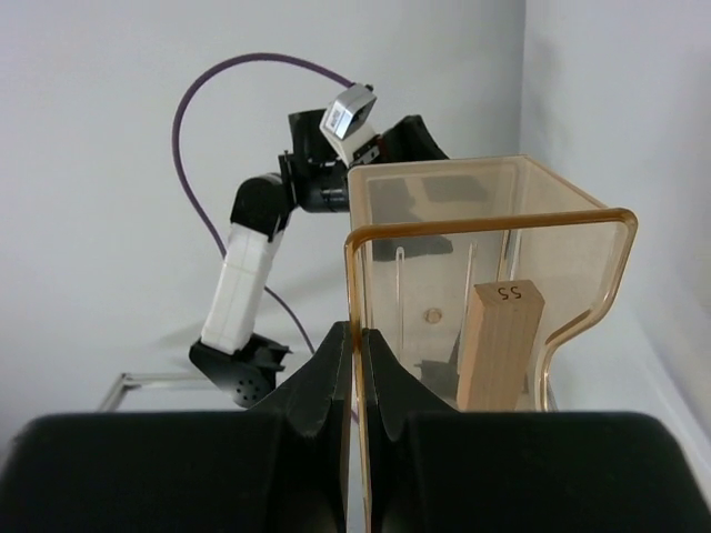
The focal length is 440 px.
The camera depth at the spot at pixel <637, 426> is 3.4 centimetres.
The camera depth at the spot at pixel <579, 151> is 38.4 centimetres.
The camera depth at the spot at pixel <8, 163> is 76.9 centimetres.
The camera depth at the spot at pixel <97, 220> is 81.3 centimetres.
The camera depth at the spot at pixel <409, 28> is 64.3 centimetres.
The camera depth at the spot at pixel <286, 42> is 66.3 centimetres.
From the lens, the spot at pixel <406, 498> is about 3.7 centimetres away.
The distance of the spot at pixel <637, 426> from the spot at pixel <286, 42> is about 74.0 centimetres.
